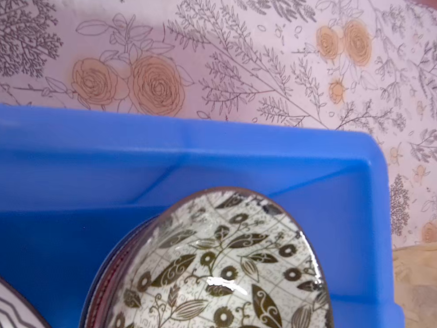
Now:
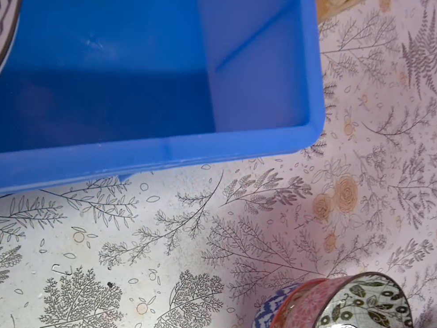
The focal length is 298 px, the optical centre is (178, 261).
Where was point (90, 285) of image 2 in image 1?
out of view
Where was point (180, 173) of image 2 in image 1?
out of view
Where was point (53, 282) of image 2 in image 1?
out of view
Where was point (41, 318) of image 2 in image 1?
out of view
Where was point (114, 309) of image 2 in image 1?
out of view
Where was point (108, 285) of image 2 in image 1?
out of view
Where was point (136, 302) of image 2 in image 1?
out of view
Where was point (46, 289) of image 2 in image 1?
out of view
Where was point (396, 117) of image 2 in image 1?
out of view
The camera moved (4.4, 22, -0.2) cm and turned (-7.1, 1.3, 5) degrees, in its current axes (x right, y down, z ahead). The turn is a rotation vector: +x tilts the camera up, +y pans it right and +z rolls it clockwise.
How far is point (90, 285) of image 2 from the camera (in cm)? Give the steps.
Same point in image 1: out of view, so can't triangulate
Depth by eye ≈ 22.5 cm
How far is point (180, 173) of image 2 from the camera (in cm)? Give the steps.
Same point in image 1: out of view, so can't triangulate
Depth by eye ≈ 24.9 cm
